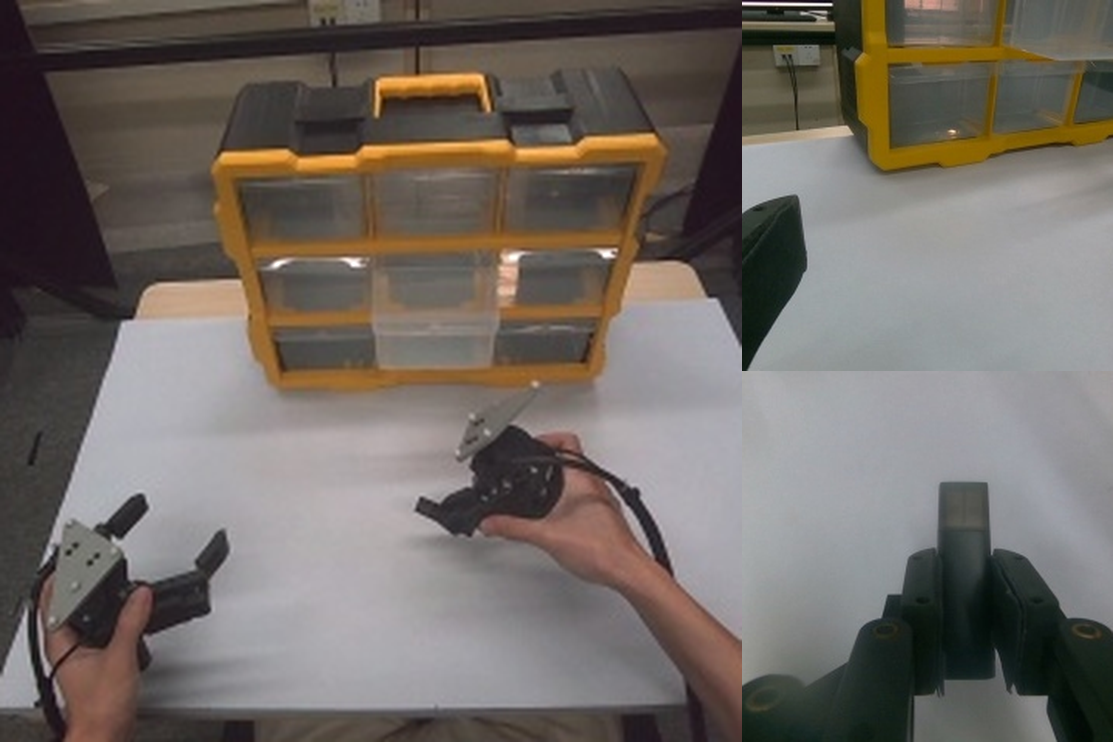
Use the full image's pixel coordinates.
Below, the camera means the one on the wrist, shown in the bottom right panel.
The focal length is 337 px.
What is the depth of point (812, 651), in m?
0.150
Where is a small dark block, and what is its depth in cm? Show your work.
Pixel: (964, 580)
Endpoints: (962, 482), (970, 680)
Size in the image = sqrt((970 - 962)**2 + (680 - 482)**2) = 198 px
Actual size ~ 6.4 cm
Distance from the camera = focal length * actual size / size in the image = 337 * 6.4 / 198 = 10.9 cm
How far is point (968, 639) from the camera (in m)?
0.100
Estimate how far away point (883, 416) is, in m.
0.190
